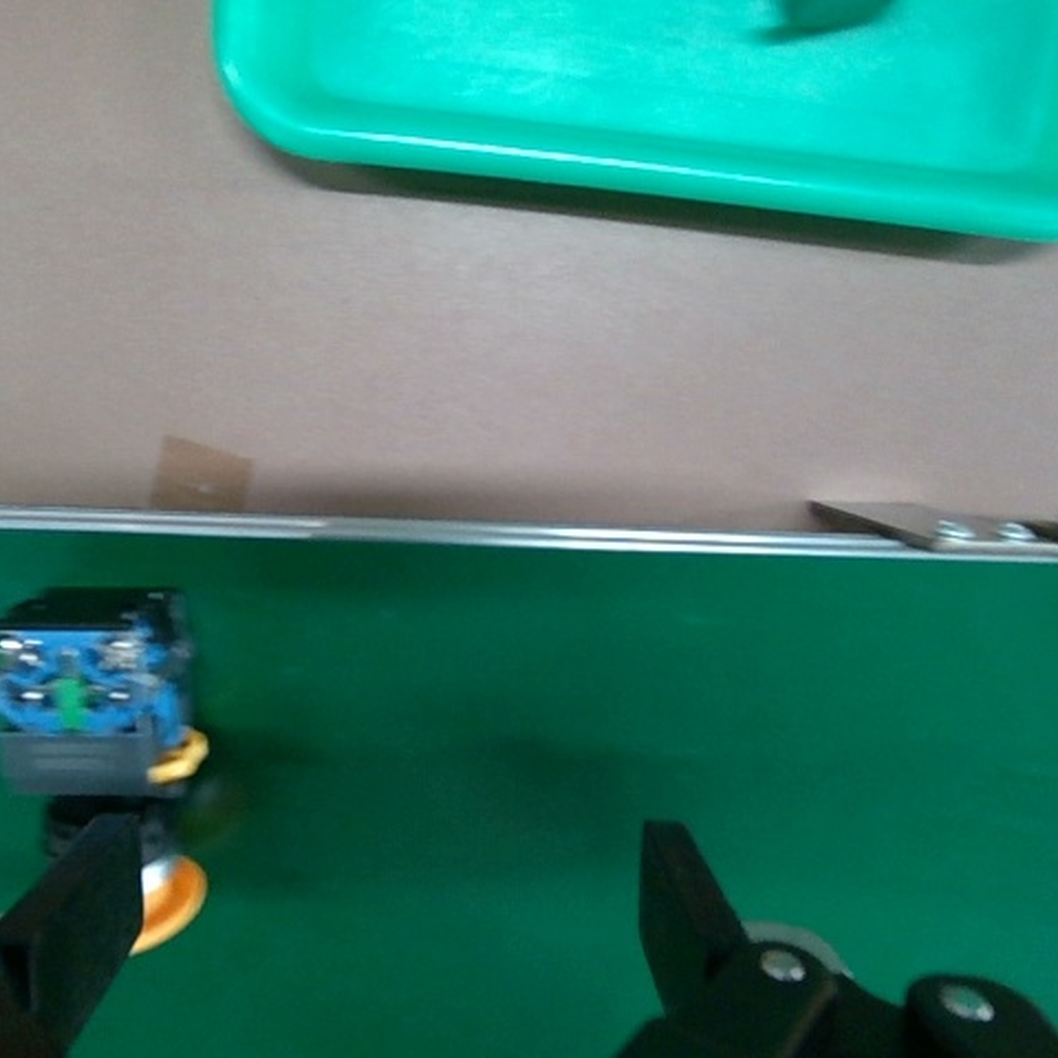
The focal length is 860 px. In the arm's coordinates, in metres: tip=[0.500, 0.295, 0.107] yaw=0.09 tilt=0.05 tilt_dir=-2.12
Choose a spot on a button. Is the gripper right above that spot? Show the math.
Button: at (87, 706)
Going straight down, the gripper lands at: (413, 753)
Error right in the image ~ -0.066 m
Error up in the image ~ 0.022 m
Image right, in the arm's axes = (cos(yaw), sin(yaw)) = (cos(0.09), sin(0.09)) = (0.996, 0.090)
Image up, in the arm's axes = (-sin(yaw), cos(yaw)) = (-0.090, 0.996)
Move = error right * image right + error up * image up = -0.066 * (0.996, 0.090) + 0.022 * (-0.090, 0.996) = (-0.068, 0.016) m
New position = tip + move = (0.500, 0.295) + (-0.068, 0.016) = (0.432, 0.311) m
Distance to move = sqrt((-0.068)**2 + 0.016**2) = 0.070 m
Lined up (within 0.02 m)? 0.070 >= 0.02, so no
